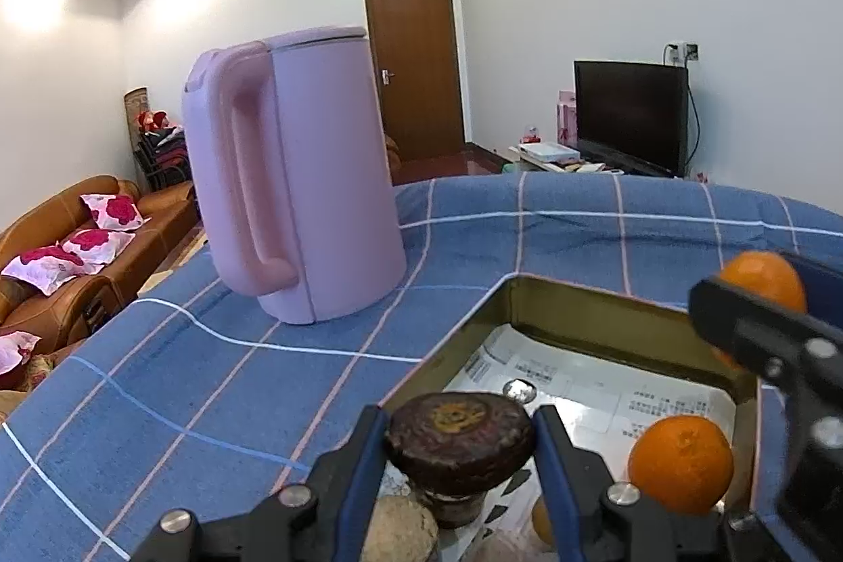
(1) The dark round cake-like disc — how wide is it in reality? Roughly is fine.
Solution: 0.04m.
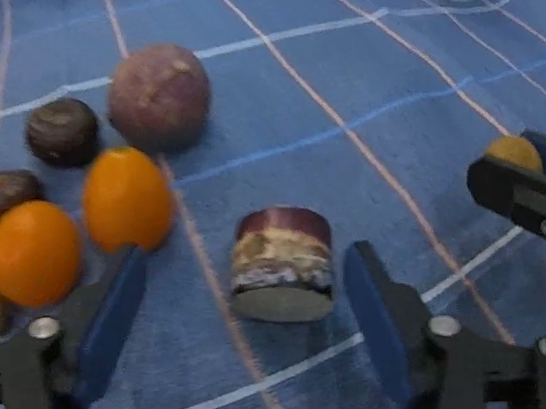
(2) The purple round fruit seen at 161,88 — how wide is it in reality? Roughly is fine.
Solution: 0.04m.
